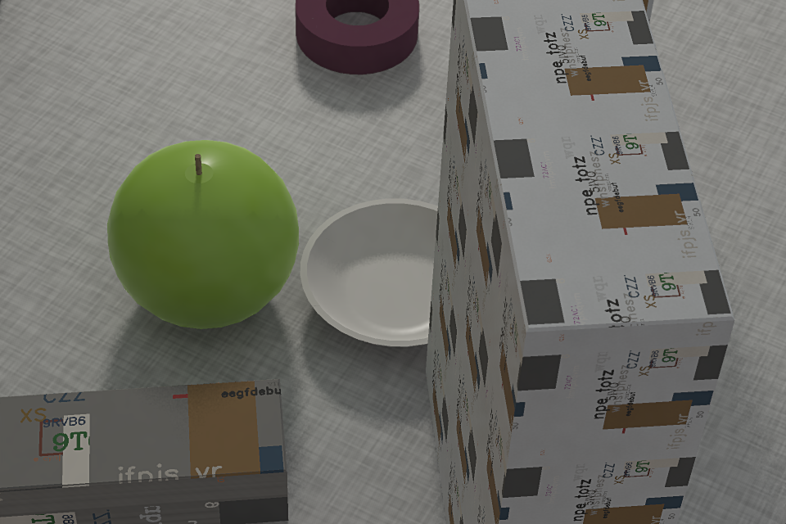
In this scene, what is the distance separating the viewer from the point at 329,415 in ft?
2.42

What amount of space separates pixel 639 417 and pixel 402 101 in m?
0.38

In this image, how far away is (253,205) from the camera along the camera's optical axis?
2.369ft

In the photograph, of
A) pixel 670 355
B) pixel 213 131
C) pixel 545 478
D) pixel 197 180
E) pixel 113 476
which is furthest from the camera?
pixel 213 131

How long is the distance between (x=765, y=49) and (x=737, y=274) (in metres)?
0.16

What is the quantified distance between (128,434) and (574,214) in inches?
9.82

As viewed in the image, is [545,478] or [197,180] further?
[197,180]

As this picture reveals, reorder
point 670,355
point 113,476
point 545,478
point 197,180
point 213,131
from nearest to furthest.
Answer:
point 670,355
point 545,478
point 113,476
point 197,180
point 213,131

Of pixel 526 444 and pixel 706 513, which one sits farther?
pixel 706 513

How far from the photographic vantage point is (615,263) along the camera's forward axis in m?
0.50

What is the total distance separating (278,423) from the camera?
69.0 cm

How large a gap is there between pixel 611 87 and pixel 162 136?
34.9 centimetres

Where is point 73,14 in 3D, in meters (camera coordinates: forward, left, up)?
(0.899, 0.164, 0.127)

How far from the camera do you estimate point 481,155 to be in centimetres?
55.0

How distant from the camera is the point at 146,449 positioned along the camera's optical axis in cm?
68.0

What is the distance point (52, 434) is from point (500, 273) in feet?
0.79

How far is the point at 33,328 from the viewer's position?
0.76 meters

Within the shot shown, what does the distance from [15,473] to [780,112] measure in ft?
1.38

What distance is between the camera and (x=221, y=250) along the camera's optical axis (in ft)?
2.34

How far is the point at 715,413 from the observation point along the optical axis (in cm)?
74.6

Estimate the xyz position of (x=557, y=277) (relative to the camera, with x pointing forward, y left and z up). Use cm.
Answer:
(49.2, -4.6, -0.4)

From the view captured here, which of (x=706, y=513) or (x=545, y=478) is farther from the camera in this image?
(x=706, y=513)

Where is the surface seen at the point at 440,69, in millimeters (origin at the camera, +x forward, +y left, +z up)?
(880, -24, 97)
